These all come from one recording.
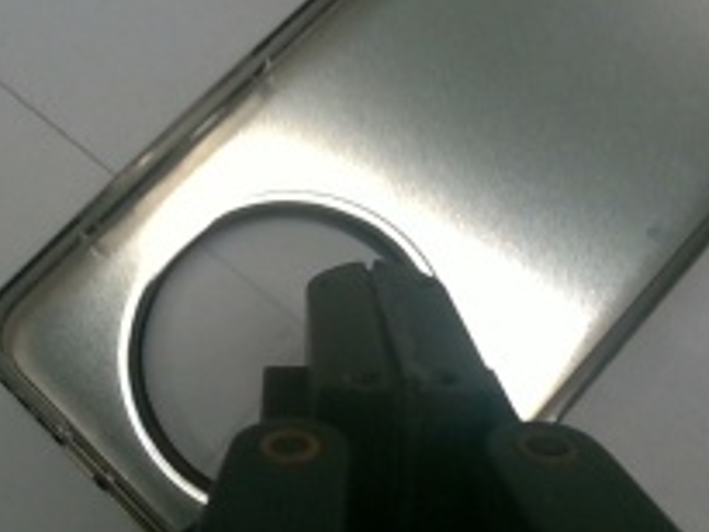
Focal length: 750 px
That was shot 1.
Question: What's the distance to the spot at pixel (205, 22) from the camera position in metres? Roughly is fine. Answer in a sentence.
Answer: From the viewpoint of this photo, the spot at pixel (205, 22) is 0.15 meters away.

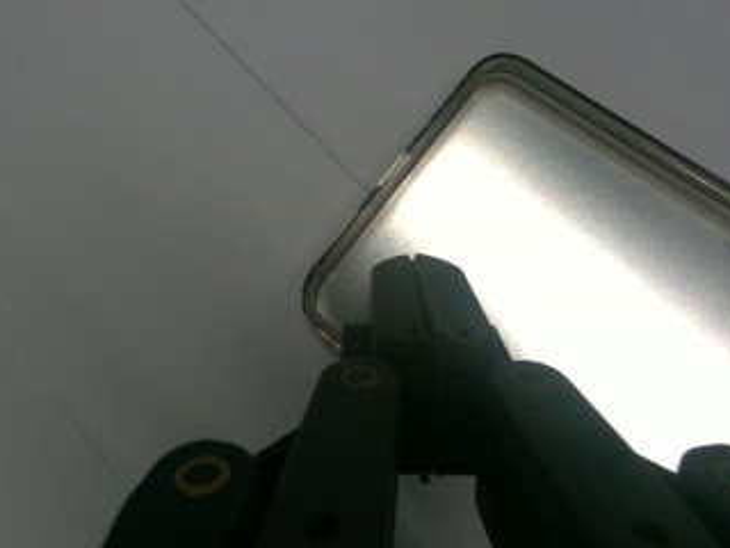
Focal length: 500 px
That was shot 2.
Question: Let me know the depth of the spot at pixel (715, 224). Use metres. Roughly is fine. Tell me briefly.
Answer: The depth of the spot at pixel (715, 224) is 0.11 meters.

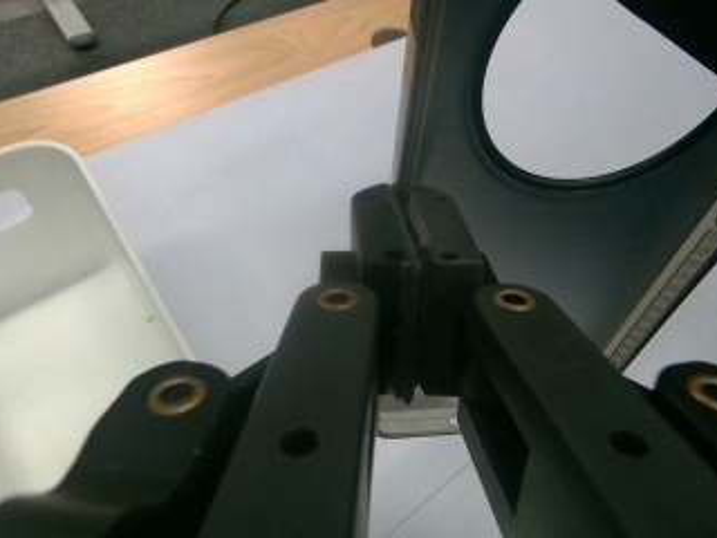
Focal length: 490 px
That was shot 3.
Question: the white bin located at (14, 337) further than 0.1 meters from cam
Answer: Yes

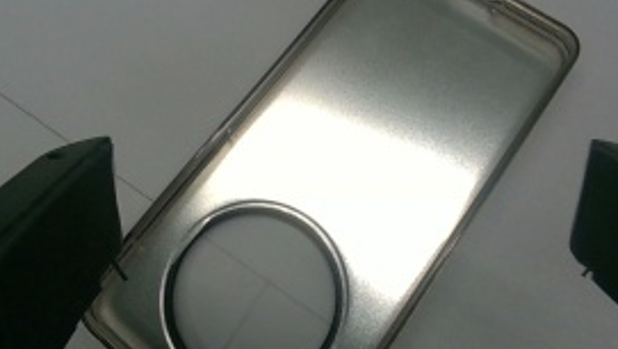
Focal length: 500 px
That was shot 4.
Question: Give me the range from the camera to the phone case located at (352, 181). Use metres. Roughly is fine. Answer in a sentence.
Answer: The distance between the lens and the phone case located at (352, 181) is 0.16 meters.

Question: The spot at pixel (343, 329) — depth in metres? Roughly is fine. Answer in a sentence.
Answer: Relative to the camera, the spot at pixel (343, 329) sits at a depth of 0.15 meters.

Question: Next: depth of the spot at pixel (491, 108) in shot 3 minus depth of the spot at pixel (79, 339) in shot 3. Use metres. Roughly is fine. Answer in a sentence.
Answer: The spot at pixel (491, 108) in shot 3 is more remote from the camera than the spot at pixel (79, 339) in shot 3 by 0.14 meters.

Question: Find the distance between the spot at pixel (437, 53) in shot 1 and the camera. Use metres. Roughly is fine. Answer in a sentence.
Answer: As far as I can tell, the spot at pixel (437, 53) in shot 1 is 0.15 meters from the camera.

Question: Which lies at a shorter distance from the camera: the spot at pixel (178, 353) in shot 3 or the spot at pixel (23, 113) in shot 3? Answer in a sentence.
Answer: Of the spot at pixel (178, 353) in shot 3 and the spot at pixel (23, 113) in shot 3, nearest the camera position is the spot at pixel (178, 353) in shot 3.

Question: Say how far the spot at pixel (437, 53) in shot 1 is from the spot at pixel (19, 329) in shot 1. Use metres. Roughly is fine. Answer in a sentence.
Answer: The Euclidean distance from the spot at pixel (437, 53) in shot 1 to the spot at pixel (19, 329) in shot 1 measures 0.09 meters.

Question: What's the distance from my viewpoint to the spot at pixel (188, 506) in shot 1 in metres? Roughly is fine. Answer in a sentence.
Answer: The distance between the lens and the spot at pixel (188, 506) in shot 1 is 0.13 meters.

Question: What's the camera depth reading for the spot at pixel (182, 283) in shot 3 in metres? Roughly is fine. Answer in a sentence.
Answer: From the lens, the spot at pixel (182, 283) in shot 3 is about 0.29 meters away.

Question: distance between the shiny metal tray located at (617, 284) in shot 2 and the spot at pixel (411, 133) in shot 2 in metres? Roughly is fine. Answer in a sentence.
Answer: Going straight from the shiny metal tray located at (617, 284) in shot 2 to the spot at pixel (411, 133) in shot 2 covers 0.06 meters.

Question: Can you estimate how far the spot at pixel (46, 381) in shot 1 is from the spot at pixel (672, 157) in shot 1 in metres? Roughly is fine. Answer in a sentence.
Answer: Taking depth into account, the spot at pixel (672, 157) in shot 1 and the spot at pixel (46, 381) in shot 1 are 0.12 meters apart.

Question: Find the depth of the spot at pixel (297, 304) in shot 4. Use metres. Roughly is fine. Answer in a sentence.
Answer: The camera's distance to the spot at pixel (297, 304) in shot 4 comes out to 0.16 meters.

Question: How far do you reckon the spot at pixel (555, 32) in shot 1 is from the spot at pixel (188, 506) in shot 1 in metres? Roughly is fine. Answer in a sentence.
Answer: From the spot at pixel (555, 32) in shot 1 to the spot at pixel (188, 506) in shot 1 it is 0.11 meters.

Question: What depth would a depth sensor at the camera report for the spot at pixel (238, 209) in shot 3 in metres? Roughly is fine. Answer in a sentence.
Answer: Seen from the camera, the spot at pixel (238, 209) in shot 3 lies at a depth of 0.32 meters.

